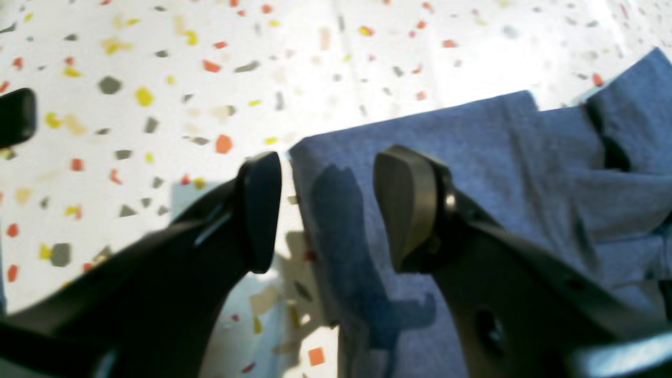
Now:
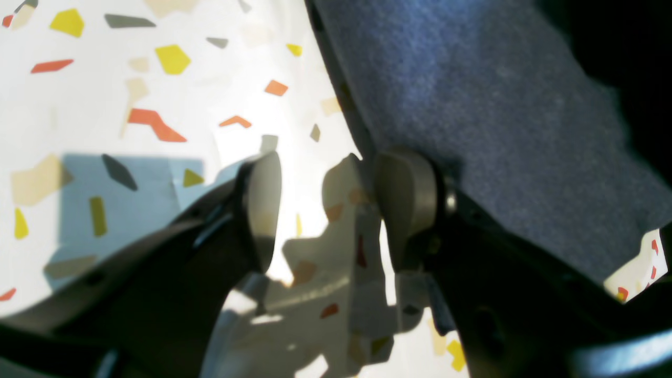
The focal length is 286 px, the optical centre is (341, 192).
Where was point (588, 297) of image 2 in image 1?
on the gripper
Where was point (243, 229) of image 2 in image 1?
on the gripper
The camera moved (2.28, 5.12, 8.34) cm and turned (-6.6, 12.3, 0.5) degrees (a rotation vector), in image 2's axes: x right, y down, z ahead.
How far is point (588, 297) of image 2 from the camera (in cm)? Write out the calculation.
Match in image 1: it moves with the camera, so can't triangulate
Estimated depth ≈ 5.1 cm
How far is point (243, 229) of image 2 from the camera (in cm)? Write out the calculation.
Match in image 1: it moves with the camera, so can't triangulate
Estimated depth ≈ 8.7 cm
